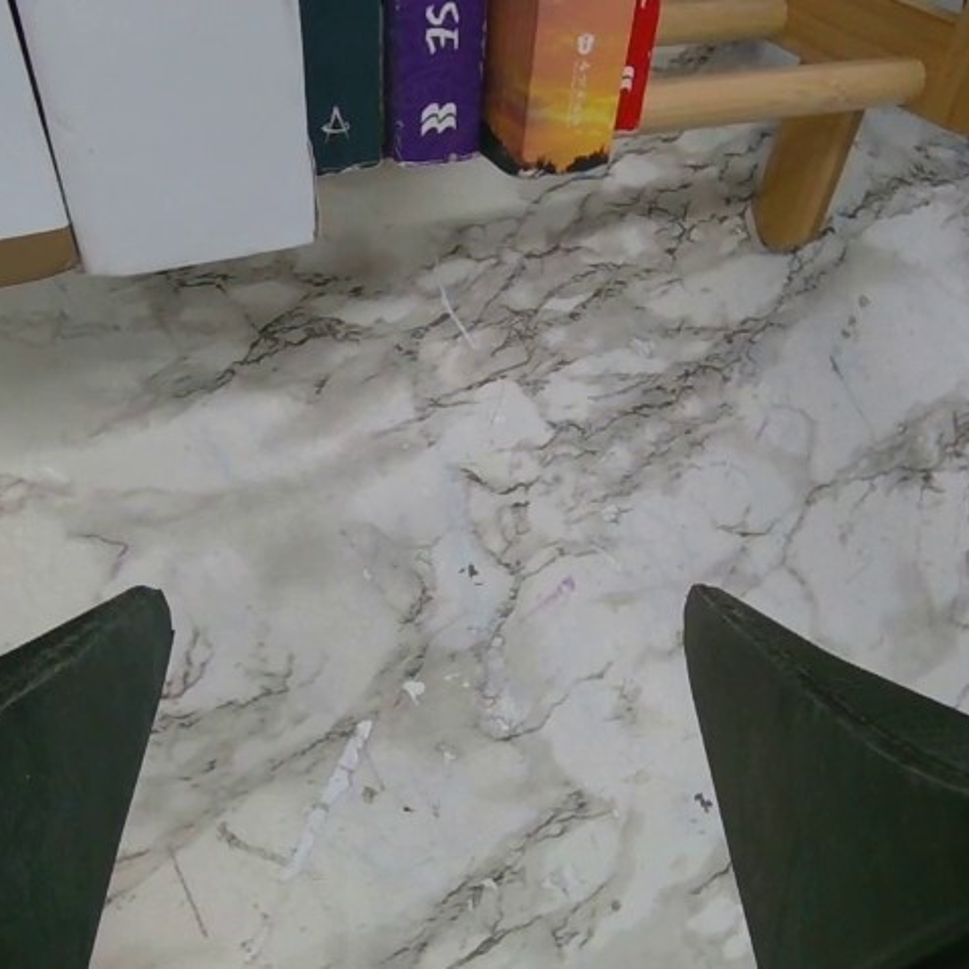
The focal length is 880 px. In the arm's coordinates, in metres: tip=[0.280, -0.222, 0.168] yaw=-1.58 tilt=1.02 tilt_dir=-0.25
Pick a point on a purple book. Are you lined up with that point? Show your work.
Purple book: pixel (437, 126)
Spot straight below the gripper: (271, 595)
Offset right in the image ≈ 0.012 m
Offset up in the image ≈ 0.102 m
Image right, in the arm's axes = (cos(yaw), sin(yaw)) = (cos(-1.58), sin(-1.58)) = (-0.009, -1.000)
Image up, in the arm's axes = (-sin(yaw), cos(yaw)) = (1.000, -0.009)
Move = offset right · image right + offset up · image up = 0.012 · (-0.009, -1.000) + 0.102 · (1.000, -0.009) = (0.102, -0.013) m
Goal = tip + move = (0.280, -0.222) + (0.102, -0.013) = (0.382, -0.235) m
Distance to move = √(0.102² + (-0.013)²) = 0.103 m
Lined up (within 0.02 m)? 0.103 ≥ 0.02, so no
